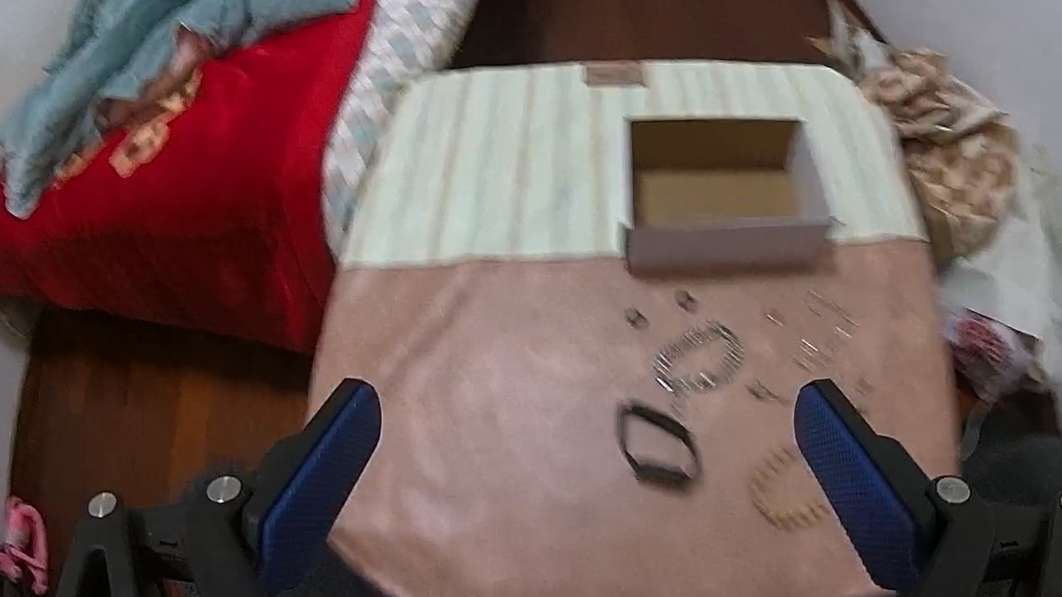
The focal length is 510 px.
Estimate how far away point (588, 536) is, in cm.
32.9
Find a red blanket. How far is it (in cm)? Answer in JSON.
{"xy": [212, 235], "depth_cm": 51.3}
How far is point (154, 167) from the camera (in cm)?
51.7
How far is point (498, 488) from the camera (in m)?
0.353
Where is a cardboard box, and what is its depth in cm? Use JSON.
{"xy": [724, 194], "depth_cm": 48.4}
